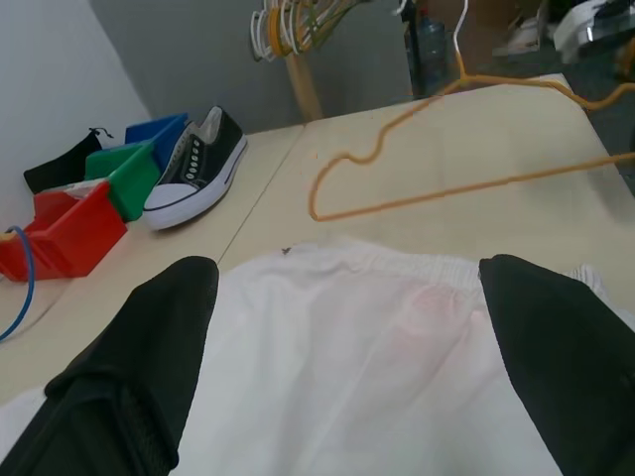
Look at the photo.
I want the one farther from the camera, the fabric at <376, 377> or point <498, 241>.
point <498, 241>
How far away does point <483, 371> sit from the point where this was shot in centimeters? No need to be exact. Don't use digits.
twenty-one centimetres
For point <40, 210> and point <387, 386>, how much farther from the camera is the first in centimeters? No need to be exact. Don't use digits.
thirty-five centimetres
